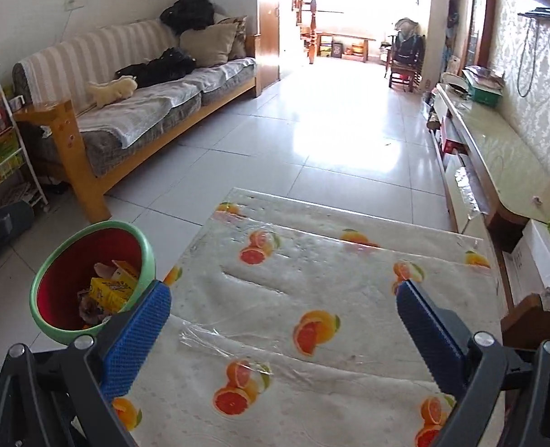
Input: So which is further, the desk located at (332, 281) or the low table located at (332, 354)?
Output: The desk, by depth.
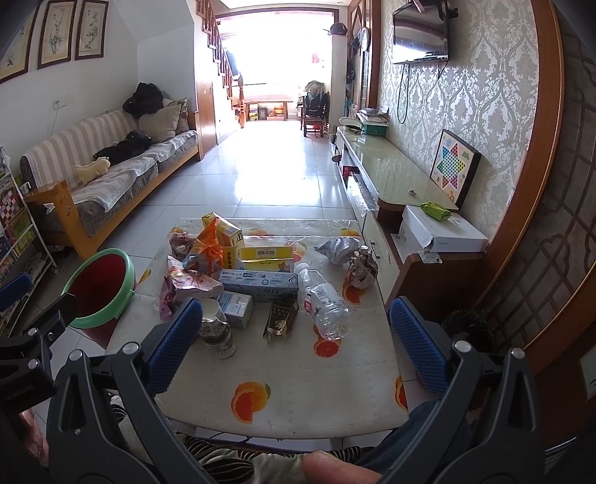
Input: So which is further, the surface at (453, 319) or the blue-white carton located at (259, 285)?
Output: The surface at (453, 319), by depth.
